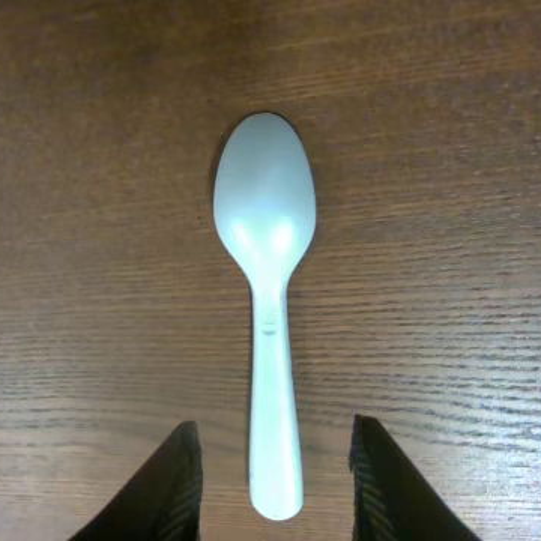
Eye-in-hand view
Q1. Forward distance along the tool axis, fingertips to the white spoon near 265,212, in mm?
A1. Approximately 74 mm.

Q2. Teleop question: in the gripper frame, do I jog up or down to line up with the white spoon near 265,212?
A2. Up.

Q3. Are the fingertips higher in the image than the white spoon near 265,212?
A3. No.

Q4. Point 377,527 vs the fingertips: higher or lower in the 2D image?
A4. Lower.

